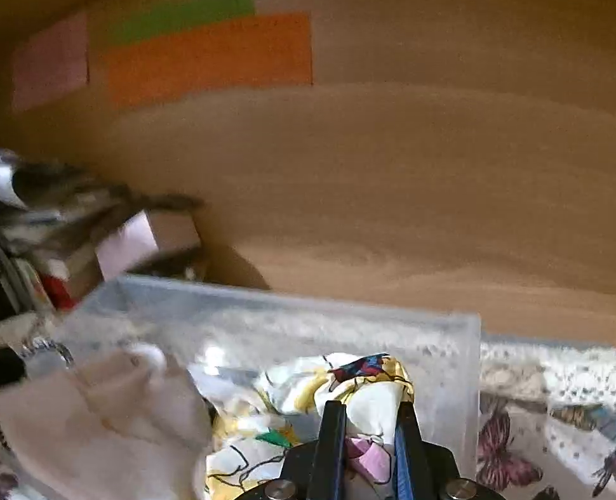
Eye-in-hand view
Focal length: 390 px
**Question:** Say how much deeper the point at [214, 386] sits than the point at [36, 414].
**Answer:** around 13.2 cm

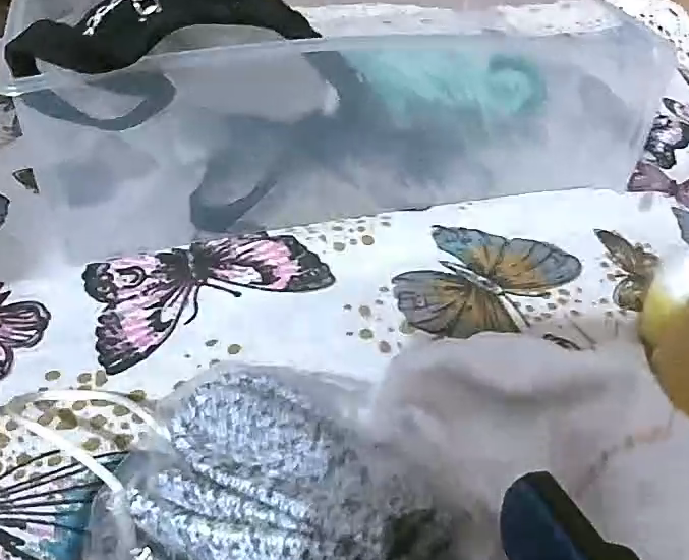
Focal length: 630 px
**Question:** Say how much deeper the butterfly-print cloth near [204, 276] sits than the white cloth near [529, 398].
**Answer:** around 6.5 cm

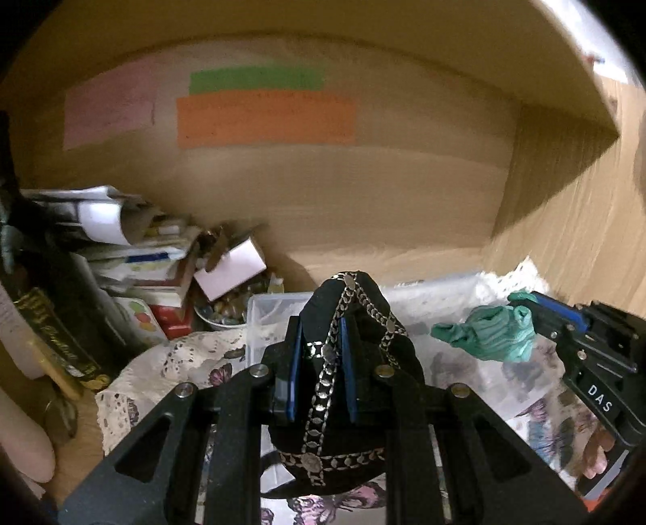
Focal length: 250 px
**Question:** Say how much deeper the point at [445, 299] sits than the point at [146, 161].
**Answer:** around 10.6 cm

